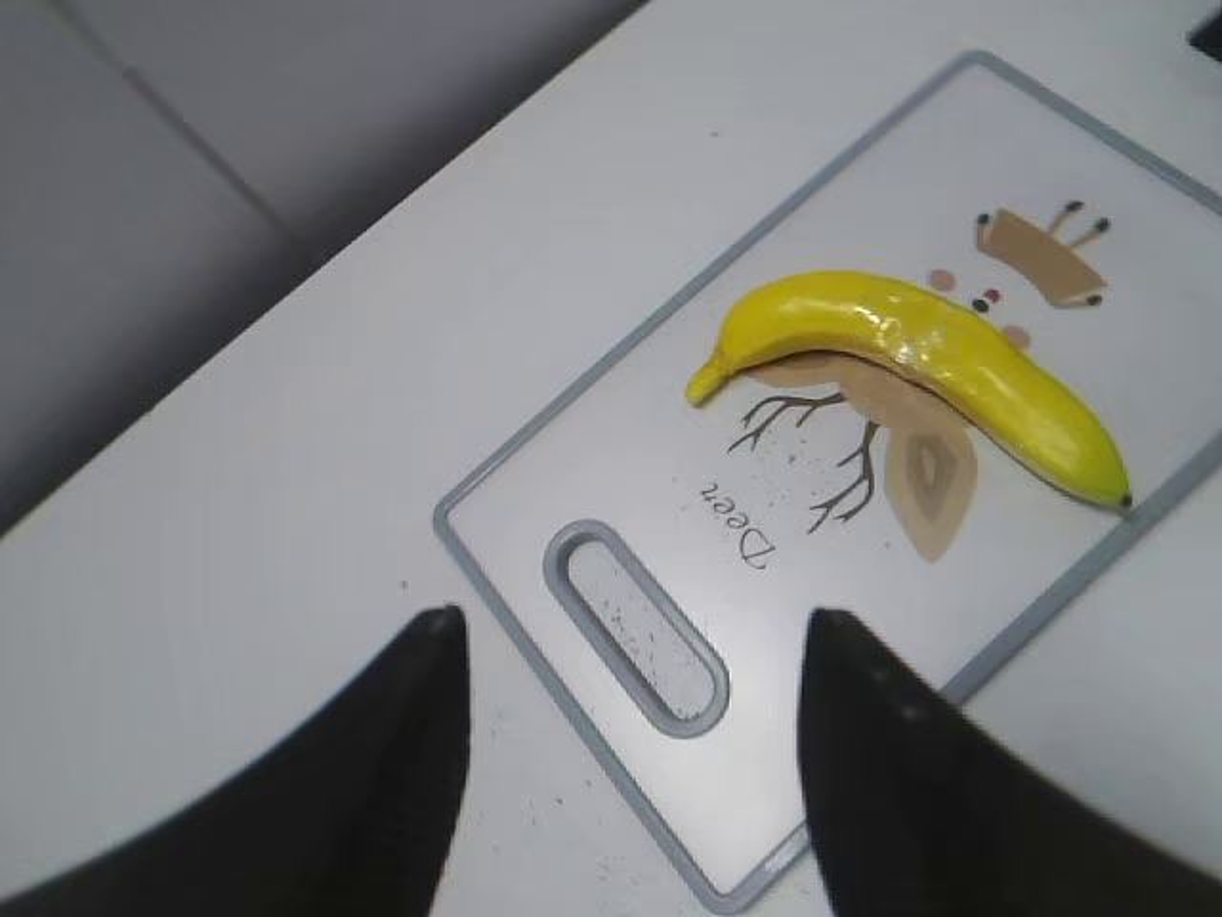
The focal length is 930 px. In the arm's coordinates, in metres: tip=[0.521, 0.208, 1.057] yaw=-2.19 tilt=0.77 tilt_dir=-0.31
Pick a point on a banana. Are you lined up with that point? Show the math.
Banana: pixel (888, 323)
Where the gripper would land if lowered vertically: (821, 761)
Offset right in the picture ~ 0.042 m
Offset up in the picture ~ 0.175 m
Picture right, in the arm's axes = (cos(yaw), sin(yaw)) = (cos(-2.19), sin(-2.19)) = (-0.580, -0.814)
Picture up, in the arm's axes = (-sin(yaw), cos(yaw)) = (0.814, -0.580)
Move = offset right * picture right + offset up * picture up = 0.042 * (-0.580, -0.814) + 0.175 * (0.814, -0.580) = (0.118, -0.136) m
New position = tip + move = (0.521, 0.208) + (0.118, -0.136) = (0.639, 0.072) m
Distance to move = sqrt(0.118**2 + (-0.136)**2) = 0.180 m
Lined up (within 0.02 m)? 0.180 >= 0.02, so no
